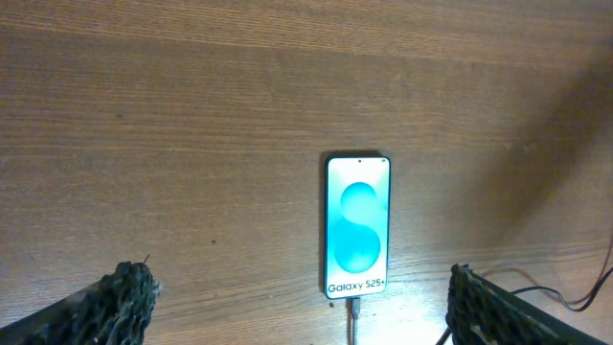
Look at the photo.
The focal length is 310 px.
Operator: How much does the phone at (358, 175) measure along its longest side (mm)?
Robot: 156
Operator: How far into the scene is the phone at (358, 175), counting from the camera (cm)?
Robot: 33.7
